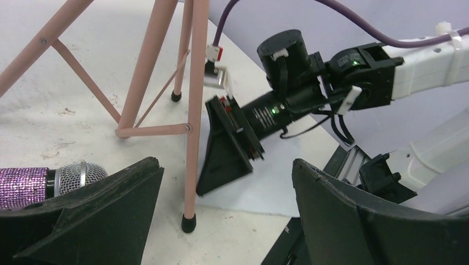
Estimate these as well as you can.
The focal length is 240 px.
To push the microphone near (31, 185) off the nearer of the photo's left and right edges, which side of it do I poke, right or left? right
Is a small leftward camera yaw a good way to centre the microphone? yes
